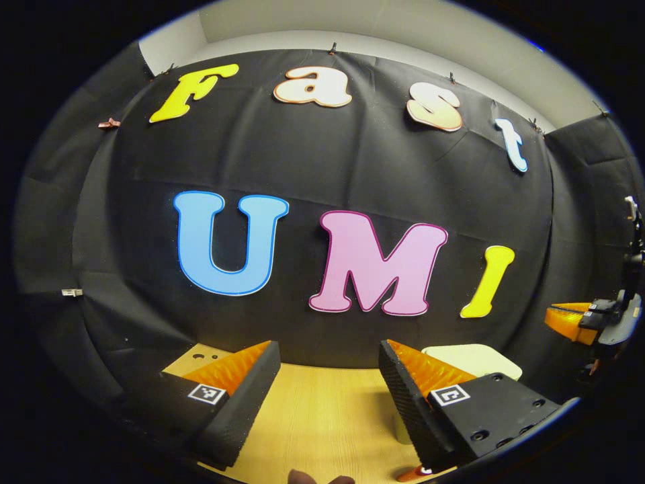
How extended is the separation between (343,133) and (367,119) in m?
0.100

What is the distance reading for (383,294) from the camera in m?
0.540

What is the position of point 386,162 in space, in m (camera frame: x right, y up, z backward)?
(0.170, 0.243, -0.523)

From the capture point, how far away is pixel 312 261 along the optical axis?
0.527 metres

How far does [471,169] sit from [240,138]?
66.8cm

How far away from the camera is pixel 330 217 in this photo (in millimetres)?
516

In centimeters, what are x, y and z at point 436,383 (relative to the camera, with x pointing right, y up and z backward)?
(5.4, -7.5, -7.0)

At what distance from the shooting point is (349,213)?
1.692 feet

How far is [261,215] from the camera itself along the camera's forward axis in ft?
1.665

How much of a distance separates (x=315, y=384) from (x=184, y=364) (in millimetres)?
460

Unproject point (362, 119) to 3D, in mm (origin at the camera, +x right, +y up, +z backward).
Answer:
(112, 397, -517)

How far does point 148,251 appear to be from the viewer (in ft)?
1.652

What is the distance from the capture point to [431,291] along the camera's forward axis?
1.746ft

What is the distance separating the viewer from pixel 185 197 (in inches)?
19.31

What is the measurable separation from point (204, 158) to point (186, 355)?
751mm

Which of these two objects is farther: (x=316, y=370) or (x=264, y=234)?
(x=316, y=370)

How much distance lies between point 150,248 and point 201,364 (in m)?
0.469

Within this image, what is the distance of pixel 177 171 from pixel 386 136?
0.604 metres

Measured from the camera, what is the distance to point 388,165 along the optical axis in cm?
52.3
